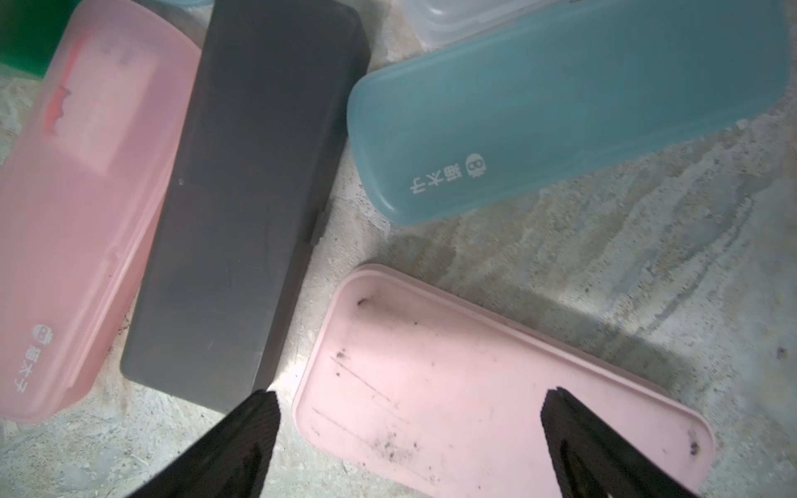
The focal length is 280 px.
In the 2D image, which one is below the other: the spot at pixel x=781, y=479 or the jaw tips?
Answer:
In the 2D image, the spot at pixel x=781, y=479 is below the jaw tips.
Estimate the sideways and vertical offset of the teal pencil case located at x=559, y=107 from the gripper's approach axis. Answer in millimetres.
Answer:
In the gripper frame, pointing the fingers straight at the teal pencil case located at x=559, y=107 calls for a shift of 79 millimetres to the right and 84 millimetres up.
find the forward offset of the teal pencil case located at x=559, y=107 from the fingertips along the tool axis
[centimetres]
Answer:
The forward distance from the fingertips along the gripper's axis to the teal pencil case located at x=559, y=107 is 9.4 centimetres.
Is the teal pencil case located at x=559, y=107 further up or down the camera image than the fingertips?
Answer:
The teal pencil case located at x=559, y=107 is further up in the camera image.
